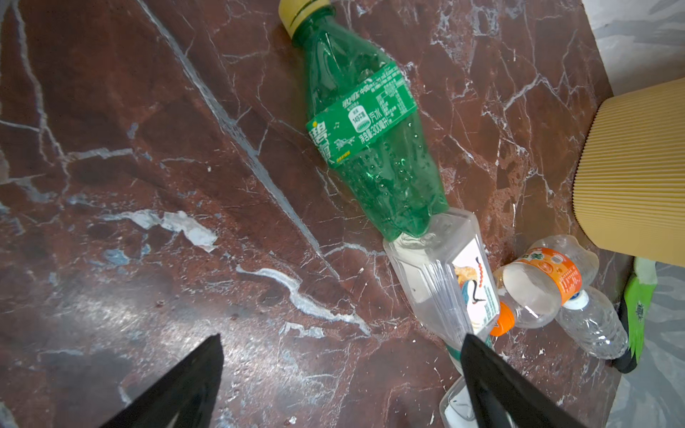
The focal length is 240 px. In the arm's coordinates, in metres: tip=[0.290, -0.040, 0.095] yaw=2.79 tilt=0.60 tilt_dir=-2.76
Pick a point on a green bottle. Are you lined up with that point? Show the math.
Green bottle: at (370, 129)
Spot straight below the gripper: (283, 279)
Gap right in the picture ≈ 0.047 m
Gap up in the picture ≈ 0.095 m
Picture right, in the arm's axes = (cos(yaw), sin(yaw)) = (cos(2.79), sin(2.79)) = (-0.939, 0.344)
Picture up, in the arm's axes = (-sin(yaw), cos(yaw)) = (-0.344, -0.939)
Move = gap right × picture right + gap up × picture up = 0.047 × (-0.939, 0.344) + 0.095 × (-0.344, -0.939) = (-0.077, -0.073) m
Goal = tip + move = (0.290, -0.040) + (-0.077, -0.073) = (0.213, -0.113) m
Length of the move = √((-0.077)² + (-0.073)²) = 0.106 m
Lined up (within 0.02 m)? 0.106 ≥ 0.02, so no
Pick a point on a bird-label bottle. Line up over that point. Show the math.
Bird-label bottle: at (445, 274)
Spot straight below the gripper: (283, 279)
Gap right in the picture ≈ 0.092 m
Gap up in the picture ≈ 0.007 m
Picture right, in the arm's axes = (cos(yaw), sin(yaw)) = (cos(2.79), sin(2.79)) = (-0.939, 0.344)
Picture up, in the arm's axes = (-sin(yaw), cos(yaw)) = (-0.344, -0.939)
Move = gap right × picture right + gap up × picture up = 0.092 × (-0.939, 0.344) + 0.007 × (-0.344, -0.939) = (-0.089, 0.025) m
Goal = tip + move = (0.290, -0.040) + (-0.089, 0.025) = (0.201, -0.015) m
Length of the move = √((-0.089)² + 0.025²) = 0.092 m
Lined up to begin with (within 0.02 m)? 0.092 ≥ 0.02, so no
